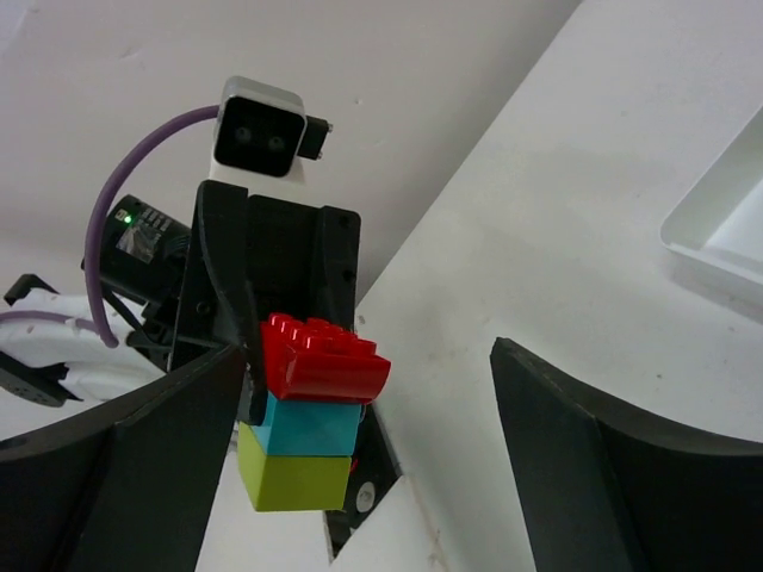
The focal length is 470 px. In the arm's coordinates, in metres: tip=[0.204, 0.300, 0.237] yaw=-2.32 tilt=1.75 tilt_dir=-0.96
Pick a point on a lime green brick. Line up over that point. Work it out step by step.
Lime green brick: pixel (281, 483)
Spot straight below the gripper: (368, 351)
Offset right in the picture ≈ -0.052 m
Offset up in the picture ≈ -0.019 m
Picture right, in the arm's axes = (cos(yaw), sin(yaw)) = (cos(-2.32), sin(-2.32)) = (-0.681, -0.732)
Picture up, in the arm's axes = (-sin(yaw), cos(yaw)) = (0.732, -0.681)
Move = offset right · picture right + offset up · picture up = -0.052 · (-0.681, -0.732) + (-0.019) · (0.732, -0.681) = (0.022, 0.051) m
Target = tip + move = (0.204, 0.300) + (0.022, 0.051) = (0.226, 0.351) m
Length of the move = √(0.022² + 0.051²) = 0.056 m
Already lined up (within 0.02 m)? 0.056 ≥ 0.02, so no
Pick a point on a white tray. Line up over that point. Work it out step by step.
White tray: pixel (713, 229)
Spot straight below the gripper: (368, 351)
Offset right in the picture ≈ 0.112 m
Offset up in the picture ≈ 0.162 m
Picture right, in the arm's axes = (cos(yaw), sin(yaw)) = (cos(-2.32), sin(-2.32)) = (-0.681, -0.732)
Picture up, in the arm's axes = (-sin(yaw), cos(yaw)) = (0.732, -0.681)
Move = offset right · picture right + offset up · picture up = 0.112 · (-0.681, -0.732) + 0.162 · (0.732, -0.681) = (0.042, -0.192) m
Target = tip + move = (0.204, 0.300) + (0.042, -0.192) = (0.246, 0.108) m
Length of the move = √(0.042² + (-0.192)²) = 0.197 m
Already lined up (within 0.02 m)? 0.197 ≥ 0.02, so no
